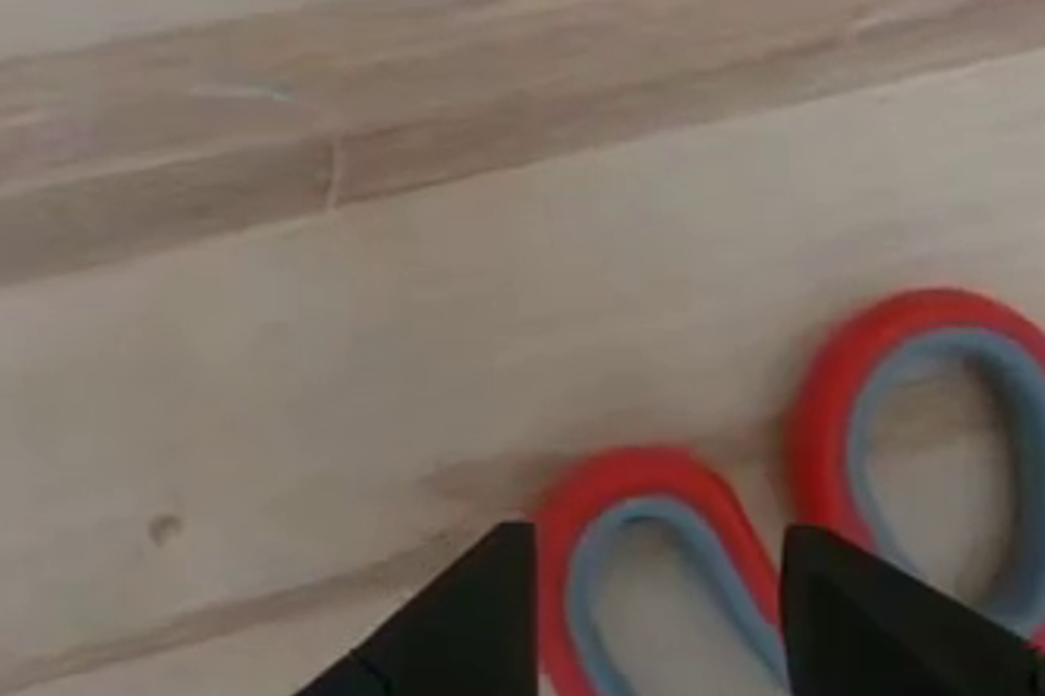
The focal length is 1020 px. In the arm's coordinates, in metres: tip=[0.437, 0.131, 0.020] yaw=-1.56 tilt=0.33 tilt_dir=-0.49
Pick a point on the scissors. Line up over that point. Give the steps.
Scissors: pixel (826, 451)
Where the gripper would land: (611, 522)
Error right in the picture ≈ 0.028 m
Error up in the picture ≈ 0.009 m
Picture right, in the arm's axes = (cos(yaw), sin(yaw)) = (cos(-1.56), sin(-1.56)) = (0.011, -1.000)
Picture up, in the arm's axes = (-sin(yaw), cos(yaw)) = (1.000, 0.011)
Move = error right · picture right + error up · picture up = 0.028 · (0.011, -1.000) + 0.009 · (1.000, 0.011) = (0.009, -0.028) m
Target = tip + move = (0.437, 0.131) + (0.009, -0.028) = (0.446, 0.103) m
Length of the move = √(0.009² + (-0.028)²) = 0.029 m
Lined up before moving (within 0.02 m)? 0.029 ≥ 0.02, so no
